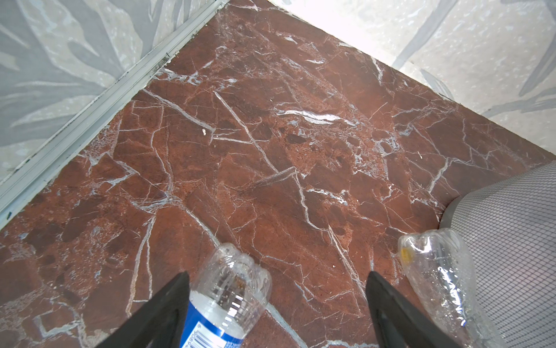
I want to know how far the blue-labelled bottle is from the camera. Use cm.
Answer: 14.8 centimeters.
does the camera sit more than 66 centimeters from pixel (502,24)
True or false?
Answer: False.
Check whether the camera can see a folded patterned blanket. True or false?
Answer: False.
